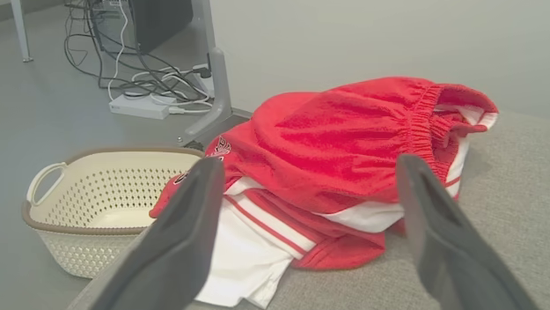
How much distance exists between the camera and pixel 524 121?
46.7 cm

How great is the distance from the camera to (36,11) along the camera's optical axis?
258.6 cm

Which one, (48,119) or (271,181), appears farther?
(48,119)

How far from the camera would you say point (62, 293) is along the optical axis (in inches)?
31.89

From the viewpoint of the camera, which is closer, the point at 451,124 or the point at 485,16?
the point at 451,124

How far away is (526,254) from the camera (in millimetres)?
295

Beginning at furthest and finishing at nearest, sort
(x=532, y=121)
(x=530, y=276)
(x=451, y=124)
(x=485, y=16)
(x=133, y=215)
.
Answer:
(x=133, y=215)
(x=485, y=16)
(x=532, y=121)
(x=451, y=124)
(x=530, y=276)

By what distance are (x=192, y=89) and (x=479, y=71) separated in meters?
0.97

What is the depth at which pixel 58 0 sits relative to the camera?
8.779 feet

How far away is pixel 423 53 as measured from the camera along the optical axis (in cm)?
80.8

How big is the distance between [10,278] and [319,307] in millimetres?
796

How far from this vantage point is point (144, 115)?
1388 mm

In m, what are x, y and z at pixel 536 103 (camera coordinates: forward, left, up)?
(0.731, -0.471, 0.092)

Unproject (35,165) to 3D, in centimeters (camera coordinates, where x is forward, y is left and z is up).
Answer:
(120.6, 63.0, -2.6)

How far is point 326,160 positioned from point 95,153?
2.354 feet

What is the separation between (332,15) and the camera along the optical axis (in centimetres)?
88.1

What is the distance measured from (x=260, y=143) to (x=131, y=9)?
61.97 inches

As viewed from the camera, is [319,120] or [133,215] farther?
[133,215]

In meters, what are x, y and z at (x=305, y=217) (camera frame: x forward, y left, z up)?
(0.302, -0.022, -0.044)

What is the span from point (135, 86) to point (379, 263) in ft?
4.52

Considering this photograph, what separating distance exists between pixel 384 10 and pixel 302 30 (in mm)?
201

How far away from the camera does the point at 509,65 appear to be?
727 mm

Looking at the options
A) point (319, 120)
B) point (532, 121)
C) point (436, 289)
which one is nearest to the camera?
point (436, 289)
